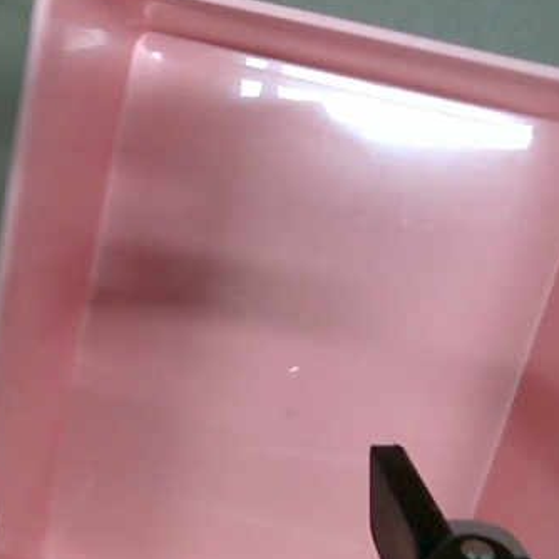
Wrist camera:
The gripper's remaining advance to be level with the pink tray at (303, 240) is 6.0 in.
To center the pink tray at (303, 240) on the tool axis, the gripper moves 2.0 in right and 1.3 in up.
